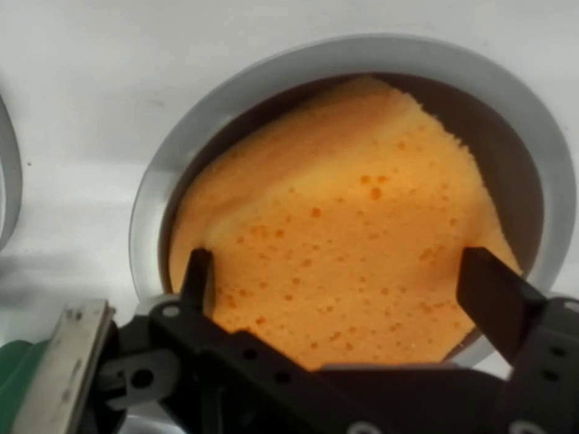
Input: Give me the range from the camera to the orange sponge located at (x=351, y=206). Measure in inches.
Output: 5.7 inches
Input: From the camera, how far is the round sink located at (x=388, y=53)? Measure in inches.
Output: 5.5 inches
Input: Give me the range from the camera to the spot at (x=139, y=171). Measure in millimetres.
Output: 154 millimetres
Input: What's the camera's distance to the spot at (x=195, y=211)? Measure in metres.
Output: 0.154 metres
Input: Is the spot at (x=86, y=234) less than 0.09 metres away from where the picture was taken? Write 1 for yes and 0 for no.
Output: 0
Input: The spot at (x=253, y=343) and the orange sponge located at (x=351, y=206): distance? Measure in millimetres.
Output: 66 millimetres
